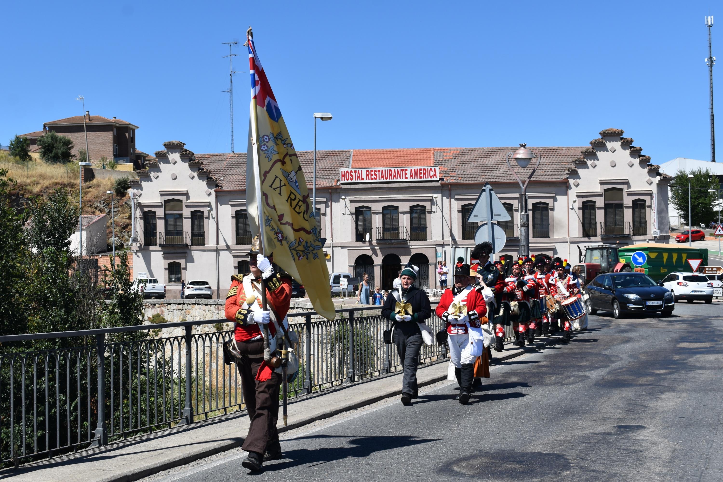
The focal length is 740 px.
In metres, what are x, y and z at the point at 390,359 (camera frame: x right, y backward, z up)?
(0.53, -13.56, -2.19)

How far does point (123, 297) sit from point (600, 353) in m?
21.9

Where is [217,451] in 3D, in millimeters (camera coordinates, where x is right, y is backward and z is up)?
(-1423, -7305, -2084)

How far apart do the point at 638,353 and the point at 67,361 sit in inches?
467

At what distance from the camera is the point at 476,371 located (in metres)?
10.1

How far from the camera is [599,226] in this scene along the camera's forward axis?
52.6 meters

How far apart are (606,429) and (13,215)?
27.5m

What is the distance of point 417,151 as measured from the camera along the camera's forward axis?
5772cm

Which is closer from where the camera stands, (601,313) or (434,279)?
(601,313)

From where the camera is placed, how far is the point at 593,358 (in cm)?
1452

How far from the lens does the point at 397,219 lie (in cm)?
5391

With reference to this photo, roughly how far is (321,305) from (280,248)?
857mm

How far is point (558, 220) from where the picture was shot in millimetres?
53094

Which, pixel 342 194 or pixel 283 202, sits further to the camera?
pixel 342 194

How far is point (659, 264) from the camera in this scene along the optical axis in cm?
4312

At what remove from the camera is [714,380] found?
11.2 metres

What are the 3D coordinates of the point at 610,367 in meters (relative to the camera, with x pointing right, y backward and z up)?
(4.41, -13.06, -2.24)

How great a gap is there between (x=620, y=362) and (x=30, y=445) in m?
10.5

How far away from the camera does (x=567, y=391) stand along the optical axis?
1053cm

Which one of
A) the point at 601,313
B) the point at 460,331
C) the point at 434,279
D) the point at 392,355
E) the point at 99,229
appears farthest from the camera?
the point at 99,229

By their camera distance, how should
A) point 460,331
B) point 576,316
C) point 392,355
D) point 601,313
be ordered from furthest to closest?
point 601,313, point 576,316, point 392,355, point 460,331

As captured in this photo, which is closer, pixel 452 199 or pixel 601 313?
pixel 601 313

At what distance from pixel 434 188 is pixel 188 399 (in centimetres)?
4555
